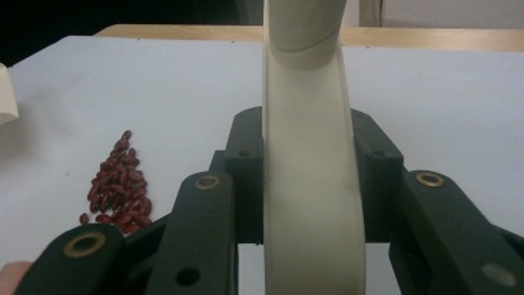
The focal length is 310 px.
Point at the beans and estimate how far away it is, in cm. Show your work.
Position in the image: (118, 182)
Endpoints: (88, 194), (144, 176)
Apparent size = sqrt((144 - 88)^2 + (194 - 176)^2) = 59 px
Real size: about 5.1 cm
Distance from the camera = focal length * real size / apparent size = 310 * 5.1 / 59 = 26.8 cm
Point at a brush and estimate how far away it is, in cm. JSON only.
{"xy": [307, 142], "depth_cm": 8.6}
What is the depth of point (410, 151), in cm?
25.5
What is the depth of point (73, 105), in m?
0.410
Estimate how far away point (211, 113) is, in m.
0.342
